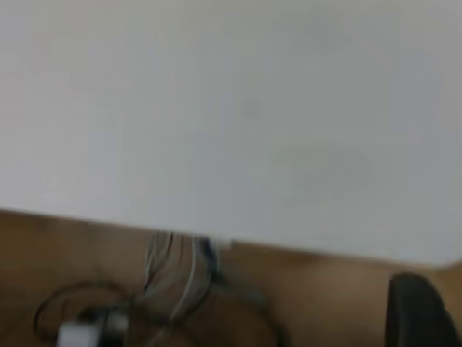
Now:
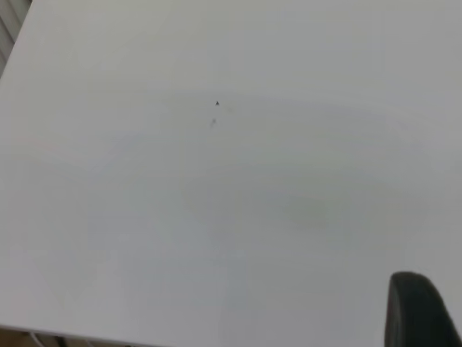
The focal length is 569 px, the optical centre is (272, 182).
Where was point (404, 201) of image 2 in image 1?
[453, 74]
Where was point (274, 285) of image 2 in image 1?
[306, 171]
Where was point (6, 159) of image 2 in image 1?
[12, 33]
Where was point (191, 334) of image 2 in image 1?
[223, 221]
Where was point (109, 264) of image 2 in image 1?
[134, 150]
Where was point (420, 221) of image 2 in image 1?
out of view
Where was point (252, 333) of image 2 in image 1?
[285, 220]
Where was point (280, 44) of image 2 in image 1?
out of view
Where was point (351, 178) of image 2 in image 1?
[393, 47]
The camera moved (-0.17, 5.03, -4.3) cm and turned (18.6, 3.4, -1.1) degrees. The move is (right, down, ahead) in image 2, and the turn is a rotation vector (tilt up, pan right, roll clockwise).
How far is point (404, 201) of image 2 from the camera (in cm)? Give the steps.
Same point in image 1: (453, 74)
Lens distortion: small
Without the rotation = (453, 74) rotated by (-18.6, -3.4, 1.1) degrees = (415, 264)
Disparity in y = 264 - 201 = 63 px
Pixels from centre = 264 - 182 = 82 px
Depth = (focal length * move down - pixels from centre * move ahead) / disparity = (569 * 5.03 - 82 * (-4.3)) / 63 = (2862.07 - (-352.6)) / 63 = 3214.67 / 63 = 51.0 cm
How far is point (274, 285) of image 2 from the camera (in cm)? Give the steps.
Same point in image 1: (306, 171)
Lens distortion: small
Without the rotation = (306, 171) rotated by (-18.6, -3.4, 1.1) degrees = (271, 362)
Disparity in y = 362 - 285 = 77 px
Pixels from centre = 362 - 182 = 180 px
Depth = (focal length * move down - pixels from centre * move ahead) / disparity = (569 * 5.03 - 180 * (-4.3)) / 77 = (2862.07 - (-774)) / 77 = 3636.07 / 77 = 47.2 cm
